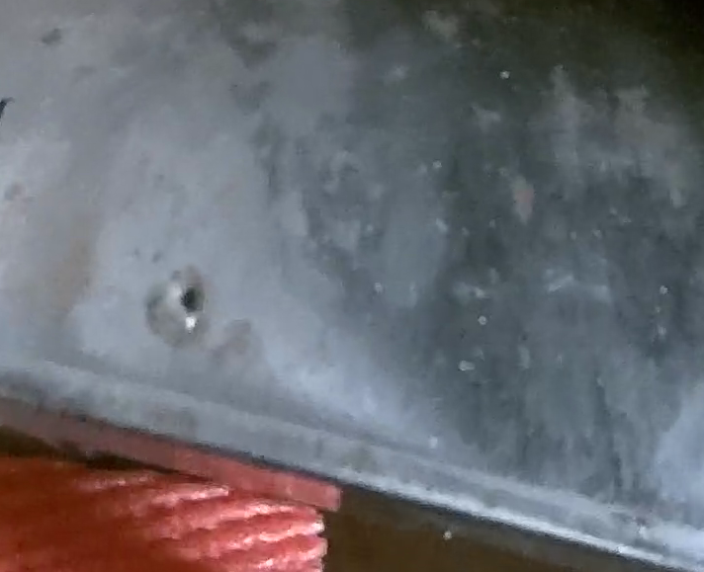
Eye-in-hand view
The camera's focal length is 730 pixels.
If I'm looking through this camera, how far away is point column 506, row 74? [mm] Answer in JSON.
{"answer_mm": 88}
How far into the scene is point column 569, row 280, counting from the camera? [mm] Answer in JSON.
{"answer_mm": 80}
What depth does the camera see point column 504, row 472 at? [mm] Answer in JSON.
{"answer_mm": 73}
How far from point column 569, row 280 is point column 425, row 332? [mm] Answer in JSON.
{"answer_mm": 18}
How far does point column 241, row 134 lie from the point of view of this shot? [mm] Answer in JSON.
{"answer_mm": 82}
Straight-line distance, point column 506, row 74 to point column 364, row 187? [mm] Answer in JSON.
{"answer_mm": 25}
